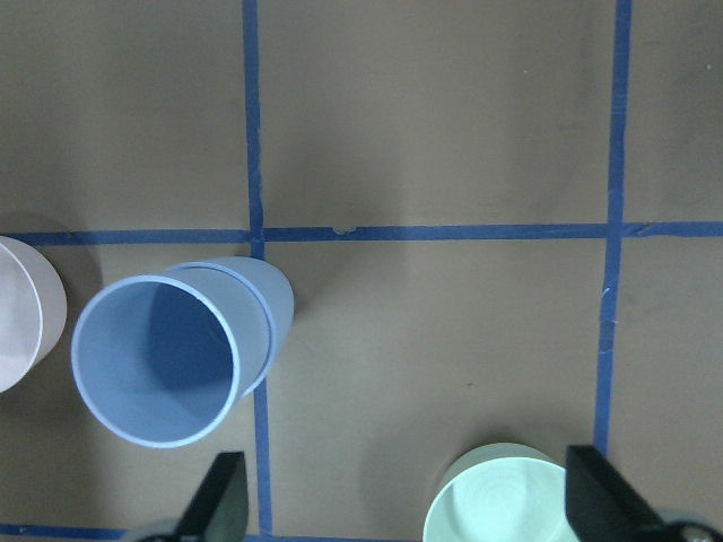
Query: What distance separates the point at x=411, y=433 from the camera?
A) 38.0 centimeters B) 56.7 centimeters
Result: A
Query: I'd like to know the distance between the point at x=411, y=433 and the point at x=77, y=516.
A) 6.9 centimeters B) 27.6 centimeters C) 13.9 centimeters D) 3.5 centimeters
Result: B
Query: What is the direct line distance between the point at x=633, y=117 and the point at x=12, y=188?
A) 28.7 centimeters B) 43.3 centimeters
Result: B
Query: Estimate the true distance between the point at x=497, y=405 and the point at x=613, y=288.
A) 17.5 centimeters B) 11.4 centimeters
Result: B
